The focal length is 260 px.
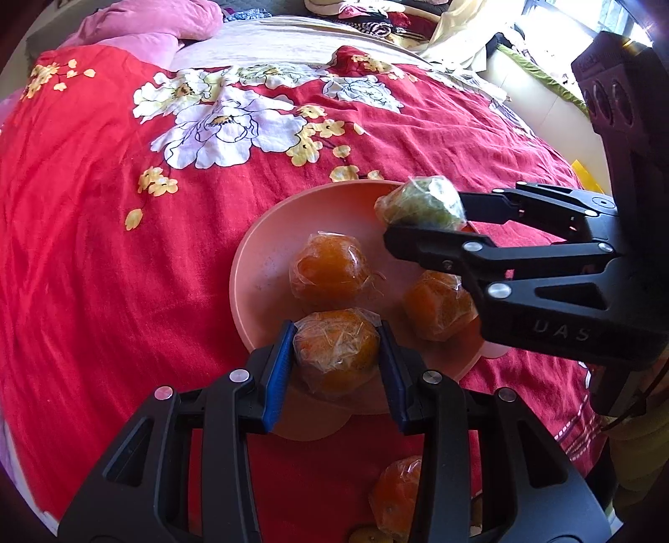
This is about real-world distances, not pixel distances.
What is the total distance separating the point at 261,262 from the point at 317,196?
0.054 m

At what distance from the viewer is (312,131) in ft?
0.675

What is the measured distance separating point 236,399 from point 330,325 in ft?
0.164

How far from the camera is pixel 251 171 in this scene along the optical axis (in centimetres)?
17.7

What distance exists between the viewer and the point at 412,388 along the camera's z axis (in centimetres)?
7.4

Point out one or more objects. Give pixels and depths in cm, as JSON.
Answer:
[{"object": "pink bowl", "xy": [259, 267], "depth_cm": 13.1}]

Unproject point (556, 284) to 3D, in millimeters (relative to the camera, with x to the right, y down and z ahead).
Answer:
(67, 5, 56)

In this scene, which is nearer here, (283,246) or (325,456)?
(325,456)

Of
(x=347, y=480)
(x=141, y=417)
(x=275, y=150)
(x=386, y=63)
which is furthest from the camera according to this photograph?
(x=386, y=63)

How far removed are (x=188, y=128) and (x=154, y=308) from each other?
0.609 ft

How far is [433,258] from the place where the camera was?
0.339 feet

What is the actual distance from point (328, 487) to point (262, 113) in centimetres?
29.6

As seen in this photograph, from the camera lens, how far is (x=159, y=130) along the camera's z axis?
19.6 cm

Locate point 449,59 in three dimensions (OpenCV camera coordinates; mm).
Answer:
(721, -1305, 1100)

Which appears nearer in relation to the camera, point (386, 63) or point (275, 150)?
point (275, 150)

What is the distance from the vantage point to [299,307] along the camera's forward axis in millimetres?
132

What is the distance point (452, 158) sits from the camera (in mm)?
225

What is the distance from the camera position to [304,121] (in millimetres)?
211
